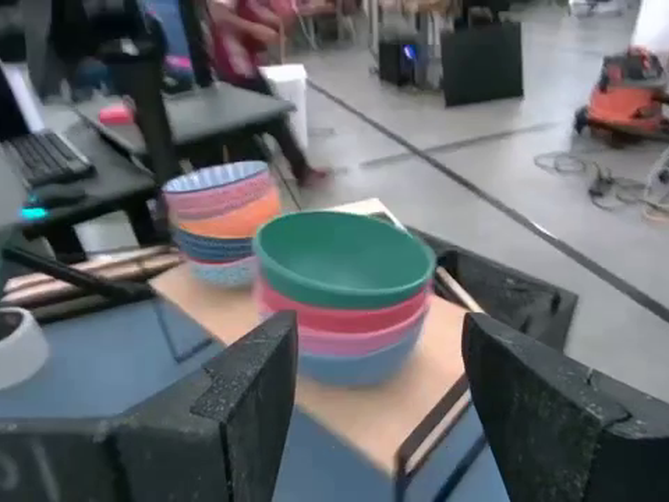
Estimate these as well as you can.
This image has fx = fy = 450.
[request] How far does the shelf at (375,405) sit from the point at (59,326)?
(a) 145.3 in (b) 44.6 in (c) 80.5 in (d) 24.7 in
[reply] d
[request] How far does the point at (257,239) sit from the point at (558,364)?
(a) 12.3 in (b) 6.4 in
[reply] a
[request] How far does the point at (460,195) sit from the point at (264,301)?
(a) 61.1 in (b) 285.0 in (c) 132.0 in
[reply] c
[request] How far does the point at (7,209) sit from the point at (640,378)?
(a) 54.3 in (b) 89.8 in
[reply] b
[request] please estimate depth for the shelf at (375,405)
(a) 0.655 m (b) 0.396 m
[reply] b
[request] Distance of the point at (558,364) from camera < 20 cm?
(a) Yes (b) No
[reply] a
